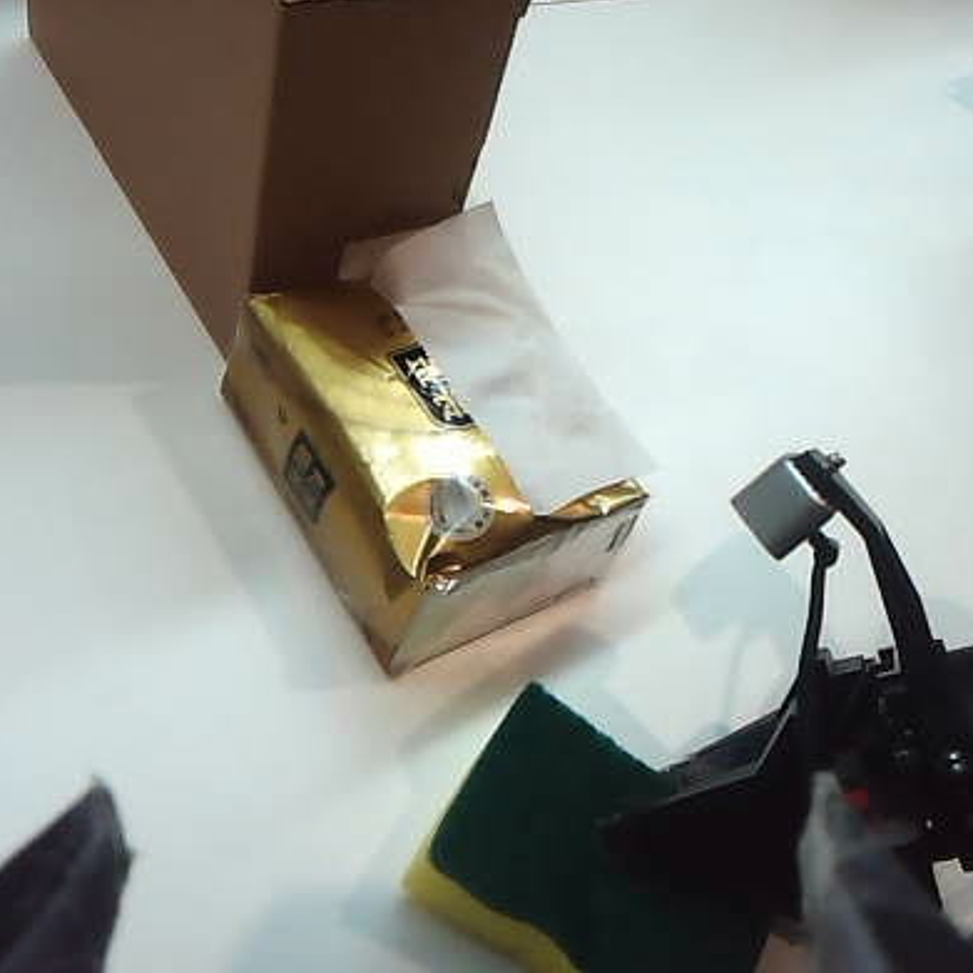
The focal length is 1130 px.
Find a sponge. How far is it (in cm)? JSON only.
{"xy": [513, 867], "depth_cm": 33.0}
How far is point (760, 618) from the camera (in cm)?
46.0
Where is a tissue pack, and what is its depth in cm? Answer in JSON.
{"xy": [436, 551], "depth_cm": 36.1}
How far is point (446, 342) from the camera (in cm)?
41.3
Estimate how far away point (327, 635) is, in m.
0.39
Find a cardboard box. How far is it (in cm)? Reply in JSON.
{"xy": [270, 16], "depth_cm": 34.0}
